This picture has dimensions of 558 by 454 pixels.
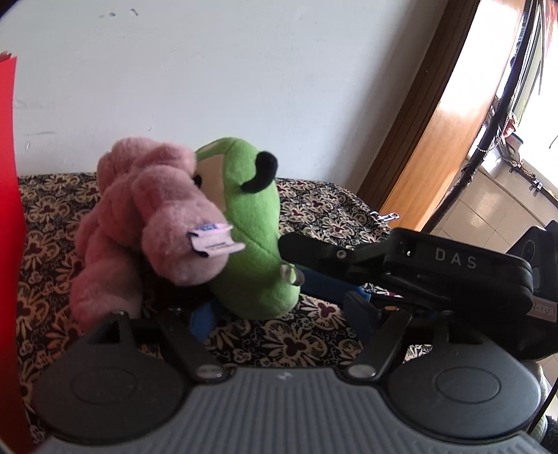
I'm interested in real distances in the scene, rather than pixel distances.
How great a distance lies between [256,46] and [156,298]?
0.265 metres

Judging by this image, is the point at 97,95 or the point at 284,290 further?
the point at 97,95

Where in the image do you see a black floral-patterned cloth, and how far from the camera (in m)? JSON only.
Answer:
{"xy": [314, 335], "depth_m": 0.173}

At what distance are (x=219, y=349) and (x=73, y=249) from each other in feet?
0.420

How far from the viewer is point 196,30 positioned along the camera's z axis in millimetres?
189

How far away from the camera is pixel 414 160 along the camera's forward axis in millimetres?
412

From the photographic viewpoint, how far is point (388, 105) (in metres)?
0.382

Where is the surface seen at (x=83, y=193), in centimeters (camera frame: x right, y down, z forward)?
(-19.1, -3.8, 18.7)

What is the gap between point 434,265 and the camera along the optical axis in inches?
3.68

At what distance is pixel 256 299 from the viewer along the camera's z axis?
0.450 feet

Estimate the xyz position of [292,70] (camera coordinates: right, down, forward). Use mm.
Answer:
(7, -198, 271)

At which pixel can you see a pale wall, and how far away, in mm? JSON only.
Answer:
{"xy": [244, 87], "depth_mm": 261}

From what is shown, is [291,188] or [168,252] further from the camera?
[291,188]

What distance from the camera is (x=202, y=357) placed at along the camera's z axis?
0.217ft

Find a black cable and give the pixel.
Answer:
(488, 140)

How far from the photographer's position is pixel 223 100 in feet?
0.856

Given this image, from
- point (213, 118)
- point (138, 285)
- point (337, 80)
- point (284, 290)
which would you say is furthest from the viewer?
point (337, 80)

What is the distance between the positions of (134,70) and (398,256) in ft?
0.902

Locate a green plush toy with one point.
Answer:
(250, 236)

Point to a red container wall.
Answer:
(8, 210)

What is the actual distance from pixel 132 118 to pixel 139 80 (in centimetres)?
4.2

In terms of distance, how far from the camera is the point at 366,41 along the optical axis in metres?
0.277

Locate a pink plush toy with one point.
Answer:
(138,226)
